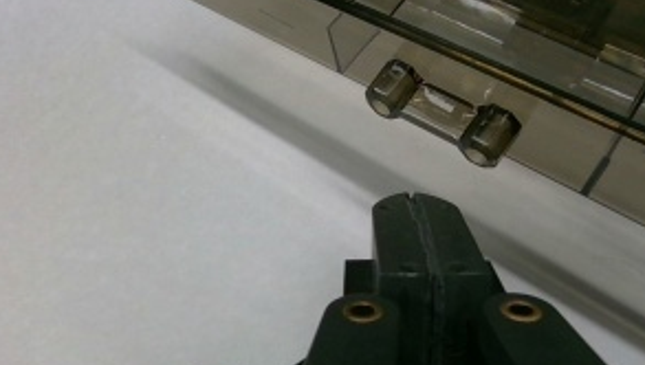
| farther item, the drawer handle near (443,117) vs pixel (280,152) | pixel (280,152) |
